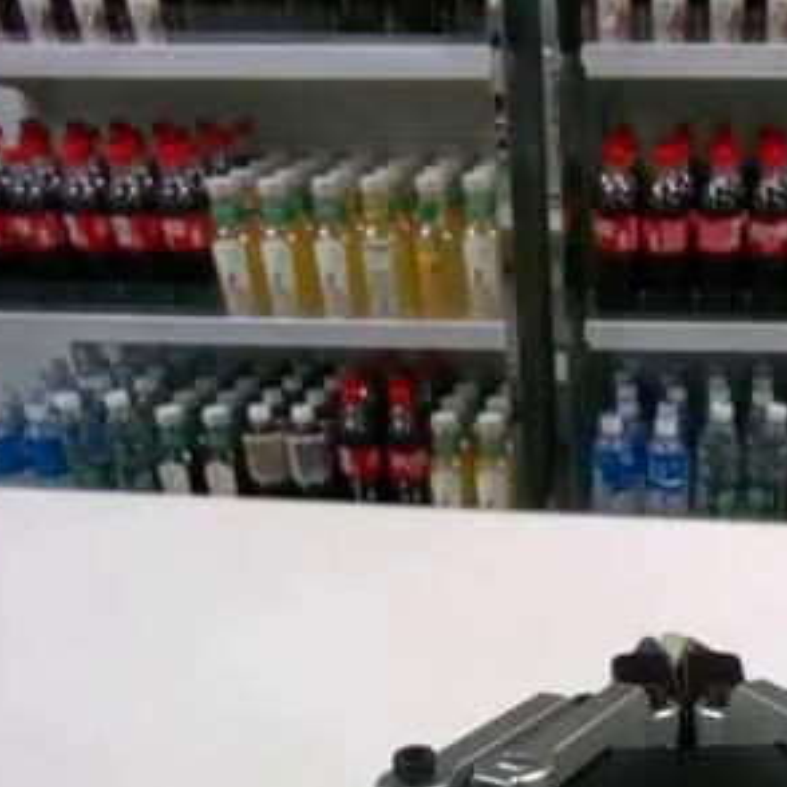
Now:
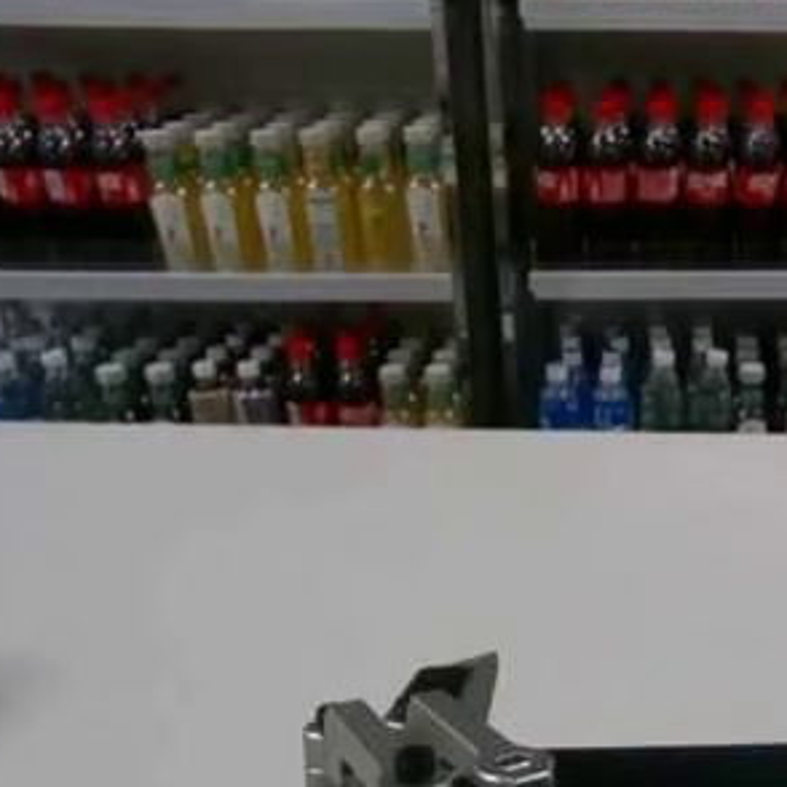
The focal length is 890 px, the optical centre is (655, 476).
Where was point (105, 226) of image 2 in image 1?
[170, 270]
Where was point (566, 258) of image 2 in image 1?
[623, 308]
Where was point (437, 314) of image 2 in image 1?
[491, 361]
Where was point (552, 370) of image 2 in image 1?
[606, 421]
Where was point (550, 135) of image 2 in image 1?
[609, 183]
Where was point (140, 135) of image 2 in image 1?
[206, 182]
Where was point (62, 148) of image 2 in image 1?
[131, 195]
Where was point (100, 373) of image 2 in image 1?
[160, 414]
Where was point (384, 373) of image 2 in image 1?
[436, 420]
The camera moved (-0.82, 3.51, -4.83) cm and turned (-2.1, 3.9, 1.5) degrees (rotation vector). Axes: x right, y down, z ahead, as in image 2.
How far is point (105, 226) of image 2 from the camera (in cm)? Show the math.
In image 1: (170, 270)
Lens distortion: small
With the camera's turn undone = (170, 270) rotated by (2.1, -3.9, -1.5) degrees = (77, 240)
Disparity in x = 77 - 105 = -28 px
Pixels from centre = 77 - 655 = -578 px
Depth = (focal length · move right - pixels from centre · move ahead) / disparity = (890 · (-0.82) - (-578) · (-4.83)) / (-28) = (-729.8 - 2791.74) / (-28) = -3521.54 / (-28) = 125.8 cm
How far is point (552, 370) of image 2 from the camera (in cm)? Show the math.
In image 1: (606, 421)
Lens distortion: small
With the camera's turn undone = (606, 421) rotated by (2.1, -3.9, -1.5) degrees = (543, 390)
Disparity in y = 390 - 370 = 20 px
Pixels from centre = 390 - 476 = -86 px
Depth = (focal length · move down - pixels from centre · move ahead) / disparity = (890 · 3.51 - (-86) · (-4.83)) / 20 = (3123.9 - 415.38) / 20 = 2708.52 / 20 = 135.4 cm
